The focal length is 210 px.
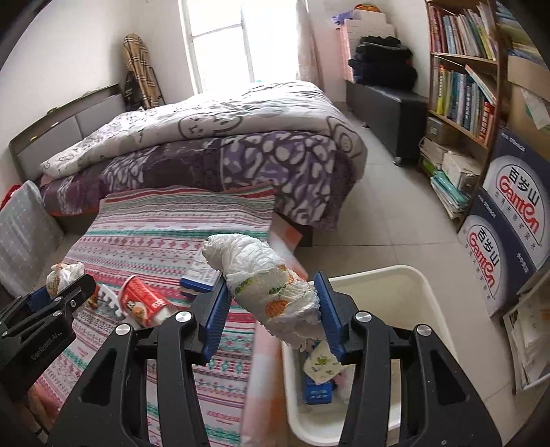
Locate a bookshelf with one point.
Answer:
(461,86)

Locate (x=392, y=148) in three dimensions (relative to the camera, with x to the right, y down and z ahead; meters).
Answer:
(0.664, -0.433, 1.021)

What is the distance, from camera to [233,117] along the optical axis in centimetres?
52.5

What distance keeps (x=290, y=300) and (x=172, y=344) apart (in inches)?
2.25

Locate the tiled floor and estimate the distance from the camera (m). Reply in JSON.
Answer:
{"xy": [388, 213], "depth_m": 0.752}

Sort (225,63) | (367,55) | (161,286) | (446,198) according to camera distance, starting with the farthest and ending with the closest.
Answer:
(225,63) → (367,55) → (446,198) → (161,286)

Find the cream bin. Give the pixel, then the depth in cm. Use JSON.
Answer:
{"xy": [423, 296], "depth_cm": 24.8}

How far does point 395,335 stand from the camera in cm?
6.5

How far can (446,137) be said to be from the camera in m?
0.671

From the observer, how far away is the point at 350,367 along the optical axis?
0.345 m

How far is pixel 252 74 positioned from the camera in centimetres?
201.0

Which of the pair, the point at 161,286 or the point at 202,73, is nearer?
the point at 161,286

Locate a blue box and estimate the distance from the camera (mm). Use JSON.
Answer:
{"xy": [320, 390], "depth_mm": 326}

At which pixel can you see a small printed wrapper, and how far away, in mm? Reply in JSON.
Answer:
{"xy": [321, 364], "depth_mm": 347}

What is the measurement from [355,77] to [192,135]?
147.1 centimetres

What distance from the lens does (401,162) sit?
102.8 centimetres

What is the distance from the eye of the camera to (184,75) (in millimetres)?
1976

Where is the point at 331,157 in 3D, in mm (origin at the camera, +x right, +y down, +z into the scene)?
(134, -161, 479)

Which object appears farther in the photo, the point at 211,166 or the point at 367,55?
the point at 367,55

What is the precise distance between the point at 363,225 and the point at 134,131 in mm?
922

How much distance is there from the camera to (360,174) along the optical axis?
58.0cm

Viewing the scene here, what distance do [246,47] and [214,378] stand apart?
8.894 feet

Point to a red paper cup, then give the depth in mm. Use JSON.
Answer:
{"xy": [144, 301], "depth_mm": 238}
